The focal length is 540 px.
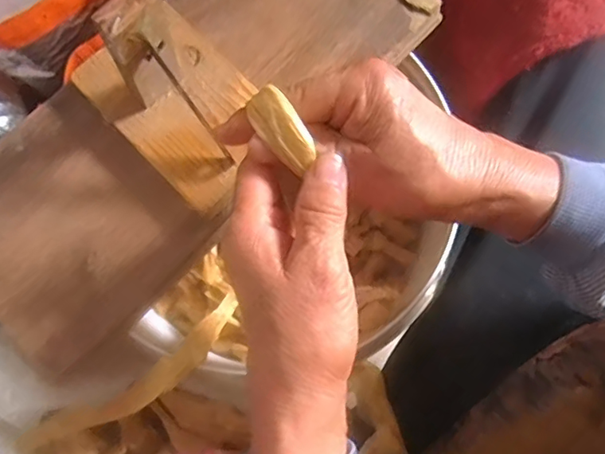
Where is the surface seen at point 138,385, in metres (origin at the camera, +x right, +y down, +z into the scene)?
(-0.112, 0.108, 0.367)

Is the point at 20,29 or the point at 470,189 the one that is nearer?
the point at 470,189

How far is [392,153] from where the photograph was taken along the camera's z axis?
24.7cm

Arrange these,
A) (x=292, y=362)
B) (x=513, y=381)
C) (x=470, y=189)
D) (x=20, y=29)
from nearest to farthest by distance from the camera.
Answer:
(x=292, y=362) < (x=470, y=189) < (x=513, y=381) < (x=20, y=29)

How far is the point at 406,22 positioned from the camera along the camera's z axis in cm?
41.0

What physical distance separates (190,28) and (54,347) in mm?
238

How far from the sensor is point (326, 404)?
0.23 meters

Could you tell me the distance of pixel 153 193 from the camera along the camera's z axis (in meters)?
0.38

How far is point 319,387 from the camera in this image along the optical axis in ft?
0.76

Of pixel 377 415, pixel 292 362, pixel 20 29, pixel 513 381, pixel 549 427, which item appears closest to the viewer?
pixel 292 362

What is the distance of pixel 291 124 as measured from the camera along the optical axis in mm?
249

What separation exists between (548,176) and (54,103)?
335 mm

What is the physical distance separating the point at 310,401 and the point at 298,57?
26.8 cm

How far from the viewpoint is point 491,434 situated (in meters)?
0.32

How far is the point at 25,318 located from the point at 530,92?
0.40m

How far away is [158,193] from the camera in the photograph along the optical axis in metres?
0.38

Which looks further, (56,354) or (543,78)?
(543,78)

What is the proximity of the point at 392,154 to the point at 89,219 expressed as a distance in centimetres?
22.8

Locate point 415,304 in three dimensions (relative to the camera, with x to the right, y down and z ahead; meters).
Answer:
(0.086, 0.059, 0.408)

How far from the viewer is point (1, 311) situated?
358 mm

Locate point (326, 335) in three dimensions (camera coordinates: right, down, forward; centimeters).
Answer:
(1.0, 4.6, 22.7)

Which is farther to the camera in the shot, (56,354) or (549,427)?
(56,354)

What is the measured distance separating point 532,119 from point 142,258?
31.4 centimetres
